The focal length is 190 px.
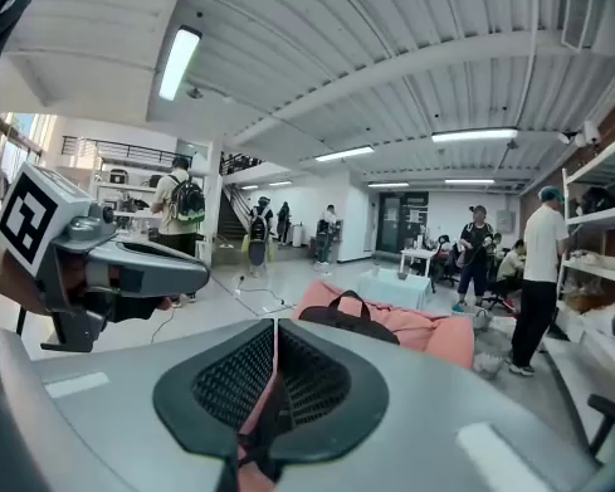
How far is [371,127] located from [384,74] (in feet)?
5.274

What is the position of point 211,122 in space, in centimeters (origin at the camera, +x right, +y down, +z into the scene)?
(-182.9, -243.5, 295.9)

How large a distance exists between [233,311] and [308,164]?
14.411 feet

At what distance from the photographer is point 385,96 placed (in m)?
2.129

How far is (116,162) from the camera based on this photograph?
77.49 inches

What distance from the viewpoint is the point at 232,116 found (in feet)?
9.137

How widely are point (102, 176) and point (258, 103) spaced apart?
2873mm

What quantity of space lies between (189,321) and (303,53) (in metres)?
3.183

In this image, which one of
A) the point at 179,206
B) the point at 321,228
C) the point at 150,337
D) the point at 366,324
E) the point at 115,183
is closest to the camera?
the point at 366,324

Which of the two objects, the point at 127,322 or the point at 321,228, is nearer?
the point at 127,322

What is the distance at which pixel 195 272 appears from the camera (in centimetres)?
14.8

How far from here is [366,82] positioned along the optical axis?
5.534 feet

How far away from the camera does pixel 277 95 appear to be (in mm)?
2247

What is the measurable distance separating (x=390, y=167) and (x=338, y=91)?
151.45 inches

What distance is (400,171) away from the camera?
5309 mm

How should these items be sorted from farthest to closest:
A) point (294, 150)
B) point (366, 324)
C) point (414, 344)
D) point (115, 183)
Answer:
point (294, 150), point (115, 183), point (414, 344), point (366, 324)

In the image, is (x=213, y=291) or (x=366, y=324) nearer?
(x=366, y=324)

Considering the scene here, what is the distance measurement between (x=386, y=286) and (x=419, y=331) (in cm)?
121.6

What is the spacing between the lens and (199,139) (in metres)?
3.097

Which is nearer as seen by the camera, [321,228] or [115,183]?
[115,183]

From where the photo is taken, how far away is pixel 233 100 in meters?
1.942

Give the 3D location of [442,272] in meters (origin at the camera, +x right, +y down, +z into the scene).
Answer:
(3.430, 0.717, 4.467)

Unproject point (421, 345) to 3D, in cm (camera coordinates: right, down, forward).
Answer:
(39.2, 33.7, 58.0)
